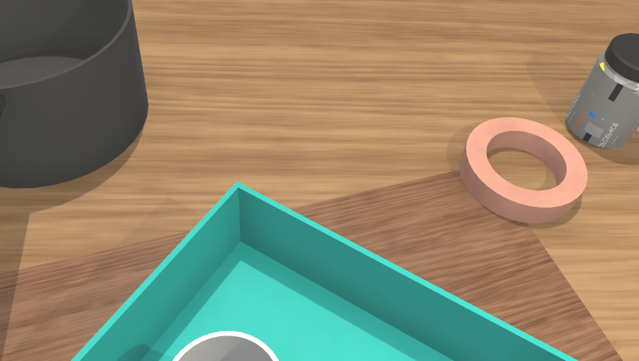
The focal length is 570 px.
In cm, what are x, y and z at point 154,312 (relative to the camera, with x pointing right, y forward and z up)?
(-11.3, 38.9, -9.1)

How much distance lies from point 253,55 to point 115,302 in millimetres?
323

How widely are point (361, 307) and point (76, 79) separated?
11.15 inches

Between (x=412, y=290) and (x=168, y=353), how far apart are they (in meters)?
0.181

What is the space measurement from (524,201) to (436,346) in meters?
0.162

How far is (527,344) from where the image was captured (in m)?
0.363

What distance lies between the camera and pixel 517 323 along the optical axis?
450 millimetres

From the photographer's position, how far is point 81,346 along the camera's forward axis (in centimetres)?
41.0

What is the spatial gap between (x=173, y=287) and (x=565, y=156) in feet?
1.250

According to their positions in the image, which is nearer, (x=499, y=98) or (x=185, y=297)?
(x=185, y=297)

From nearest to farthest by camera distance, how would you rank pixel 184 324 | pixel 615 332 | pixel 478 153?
1. pixel 184 324
2. pixel 615 332
3. pixel 478 153

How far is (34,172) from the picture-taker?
48.2cm

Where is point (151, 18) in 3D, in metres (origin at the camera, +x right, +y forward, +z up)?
(-0.198, 0.668, 0.192)

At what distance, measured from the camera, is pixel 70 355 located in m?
0.405

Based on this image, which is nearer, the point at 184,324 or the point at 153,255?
the point at 184,324

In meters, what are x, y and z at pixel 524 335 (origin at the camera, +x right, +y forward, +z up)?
(0.131, 0.362, -0.099)

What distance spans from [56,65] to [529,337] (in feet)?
1.712

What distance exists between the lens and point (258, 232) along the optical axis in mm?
449

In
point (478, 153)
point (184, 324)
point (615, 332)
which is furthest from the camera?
point (478, 153)

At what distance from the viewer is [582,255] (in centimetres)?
49.9

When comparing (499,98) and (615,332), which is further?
(499,98)

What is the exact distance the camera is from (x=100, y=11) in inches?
22.30

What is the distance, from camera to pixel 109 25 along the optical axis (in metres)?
0.573
